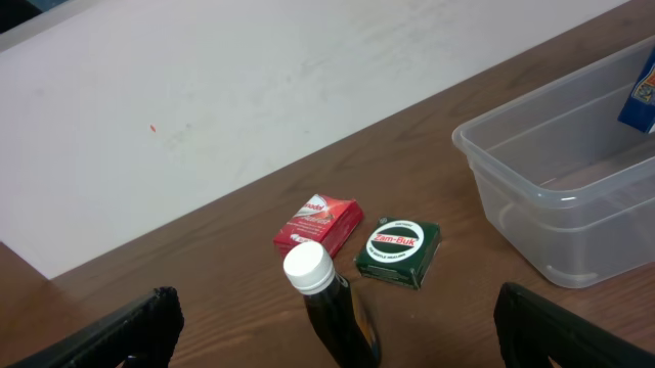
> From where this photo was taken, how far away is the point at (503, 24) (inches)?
About 23.4 inches.
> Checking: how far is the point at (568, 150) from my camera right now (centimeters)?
About 31.6 centimeters.
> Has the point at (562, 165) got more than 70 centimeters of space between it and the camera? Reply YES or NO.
NO.
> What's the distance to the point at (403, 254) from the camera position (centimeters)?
About 30.4 centimeters.
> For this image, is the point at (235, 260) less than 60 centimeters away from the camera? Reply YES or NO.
YES.
